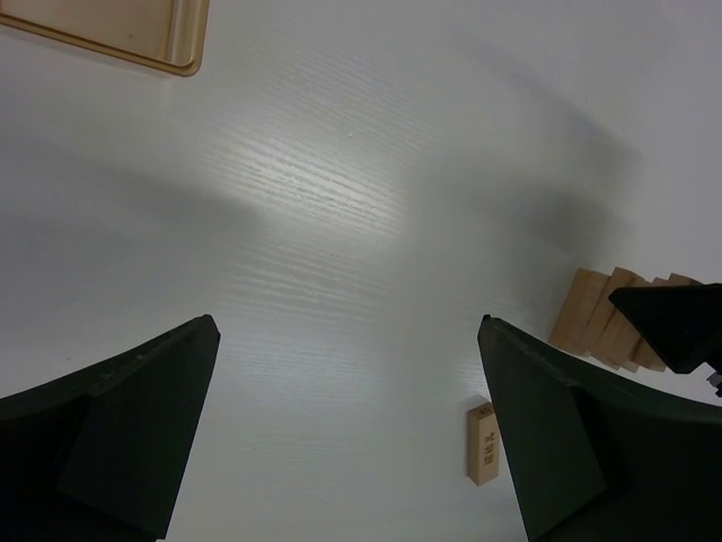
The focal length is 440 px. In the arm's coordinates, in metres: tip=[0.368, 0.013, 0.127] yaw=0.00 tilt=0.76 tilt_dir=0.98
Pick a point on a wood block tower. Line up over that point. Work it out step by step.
Wood block tower: at (604, 322)
Where the gripper would land: (254, 256)
Offset right in the picture ≈ 0.275 m
Offset up in the picture ≈ -0.080 m
Picture right, in the arm's axes = (cos(yaw), sin(yaw)) = (cos(0.00), sin(0.00)) = (1.000, 0.000)
Picture up, in the arm's axes = (-sin(yaw), cos(yaw)) = (0.000, 1.000)
Move = offset right · picture right + offset up · picture up = 0.275 · (1.000, 0.000) + (-0.080) · (0.000, 1.000) = (0.275, -0.080) m
Goal = tip + move = (0.368, 0.013) + (0.275, -0.080) = (0.643, -0.067) m
Length of the move = √(0.275² + (-0.080)²) = 0.286 m
Lined up already (within 0.02 m)? 0.286 ≥ 0.02, so no
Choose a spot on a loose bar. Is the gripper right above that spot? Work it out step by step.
Loose bar: at (484, 444)
Where the gripper would land: (254, 256)
Offset right in the picture ≈ 0.185 m
Offset up in the picture ≈ -0.188 m
Picture right, in the arm's axes = (cos(yaw), sin(yaw)) = (cos(0.00), sin(0.00)) = (1.000, 0.000)
Picture up, in the arm's axes = (-sin(yaw), cos(yaw)) = (0.000, 1.000)
Move = offset right · picture right + offset up · picture up = 0.185 · (1.000, 0.000) + (-0.188) · (0.000, 1.000) = (0.185, -0.188) m
Goal = tip + move = (0.368, 0.013) + (0.185, -0.188) = (0.553, -0.175) m
Length of the move = √(0.185² + (-0.188)²) = 0.264 m
Lined up (within 0.02 m)? 0.264 ≥ 0.02, so no
